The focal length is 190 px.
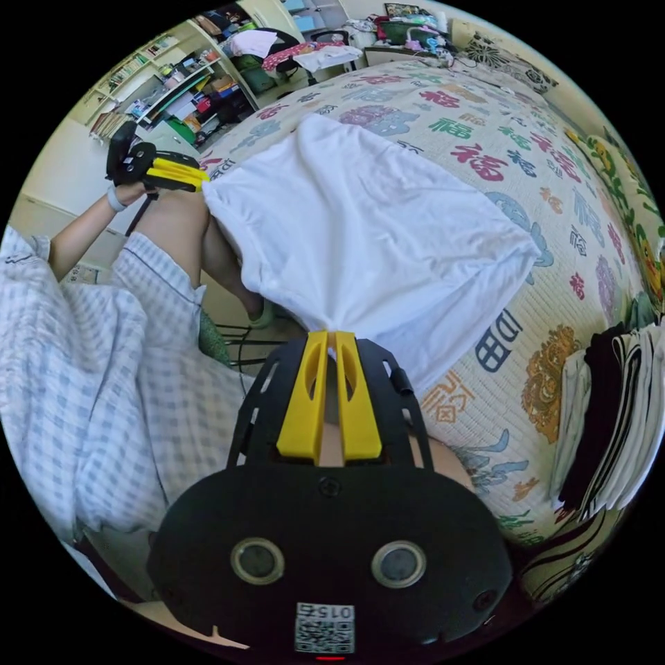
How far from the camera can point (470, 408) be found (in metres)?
0.241

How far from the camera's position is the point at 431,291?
24.6 cm

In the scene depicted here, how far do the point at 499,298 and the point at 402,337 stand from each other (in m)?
0.176

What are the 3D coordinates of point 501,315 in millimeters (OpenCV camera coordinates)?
(267, -36, 234)

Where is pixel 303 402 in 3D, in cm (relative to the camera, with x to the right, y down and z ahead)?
(-1.1, 2.5, 7.5)

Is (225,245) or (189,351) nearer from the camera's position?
(189,351)

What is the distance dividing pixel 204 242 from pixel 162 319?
0.305 m

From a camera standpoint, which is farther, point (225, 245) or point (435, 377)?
point (225, 245)

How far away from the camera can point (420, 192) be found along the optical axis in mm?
275

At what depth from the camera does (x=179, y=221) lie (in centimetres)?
33.9

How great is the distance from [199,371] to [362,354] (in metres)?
0.298

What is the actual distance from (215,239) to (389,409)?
63.0 centimetres

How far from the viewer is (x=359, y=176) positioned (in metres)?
0.307

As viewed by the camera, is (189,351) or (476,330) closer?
(476,330)

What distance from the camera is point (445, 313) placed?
0.843 ft

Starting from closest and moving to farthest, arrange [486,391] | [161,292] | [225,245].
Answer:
[486,391] < [161,292] < [225,245]

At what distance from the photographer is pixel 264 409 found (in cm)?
7.1

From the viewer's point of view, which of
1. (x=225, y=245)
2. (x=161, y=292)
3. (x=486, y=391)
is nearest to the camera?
(x=486, y=391)

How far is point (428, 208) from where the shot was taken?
271mm

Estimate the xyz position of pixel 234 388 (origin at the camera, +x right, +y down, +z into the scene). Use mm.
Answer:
(-166, 86, 306)

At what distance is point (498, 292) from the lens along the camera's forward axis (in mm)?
236

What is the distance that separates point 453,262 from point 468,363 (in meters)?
0.154

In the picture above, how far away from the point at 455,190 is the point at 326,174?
0.256 meters
